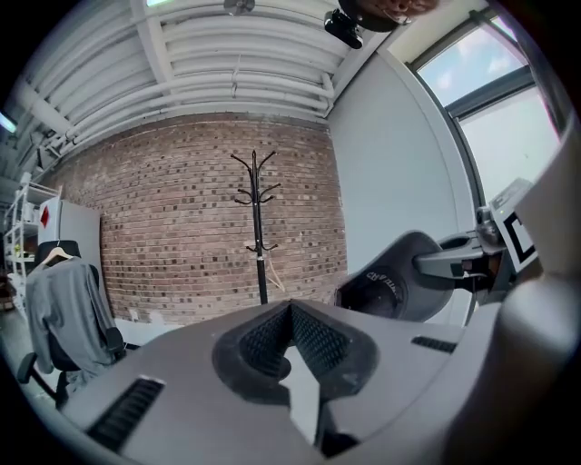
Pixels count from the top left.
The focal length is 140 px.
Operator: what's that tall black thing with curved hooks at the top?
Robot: it's a coat stand.
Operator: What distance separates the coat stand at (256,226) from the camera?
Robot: Looks like 984 mm.
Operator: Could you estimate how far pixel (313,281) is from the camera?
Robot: It's roughly 1445 mm from the lens.
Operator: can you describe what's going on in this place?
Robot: it's an indoor space with a brick wall, a white ceiling with exposed beams and a big window on the right. a grey garment hangs over an office chair on the left, and a black coat stand is by the brick wall. a grey cap is on the right, next to a gripper-like device, and the camera's own gripper fills the bottom.
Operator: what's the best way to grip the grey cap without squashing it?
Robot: gently, by the brim
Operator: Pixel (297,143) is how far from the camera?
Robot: It's roughly 1511 mm from the lens.
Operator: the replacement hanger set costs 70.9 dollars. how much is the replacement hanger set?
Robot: it costs 70.9 dollars.
